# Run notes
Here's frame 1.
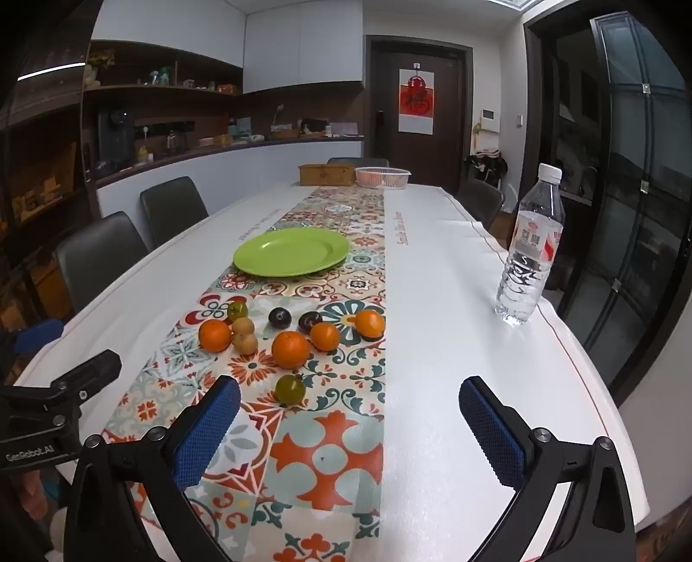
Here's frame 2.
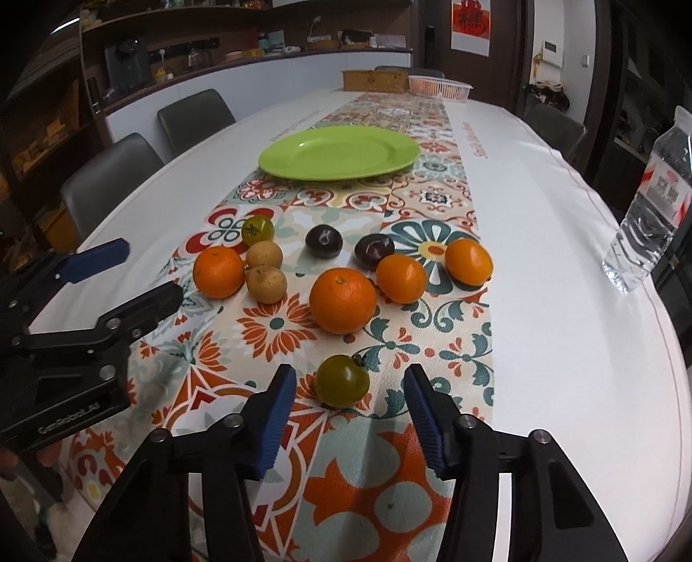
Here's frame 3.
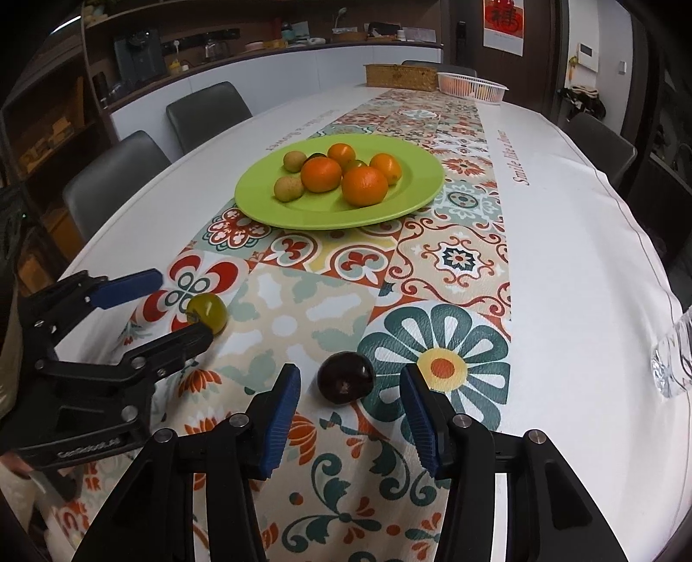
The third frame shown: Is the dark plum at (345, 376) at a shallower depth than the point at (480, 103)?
Yep.
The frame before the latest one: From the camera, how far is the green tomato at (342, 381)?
Looks like 123 mm.
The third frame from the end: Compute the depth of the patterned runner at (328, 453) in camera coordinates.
Around 190 mm.
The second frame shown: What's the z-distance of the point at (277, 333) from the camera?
Its depth is about 166 mm.
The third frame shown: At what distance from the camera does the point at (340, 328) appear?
161 mm.
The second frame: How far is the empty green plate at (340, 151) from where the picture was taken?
341 mm.
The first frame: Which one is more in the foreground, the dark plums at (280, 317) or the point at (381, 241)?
The dark plums at (280, 317), it seems.
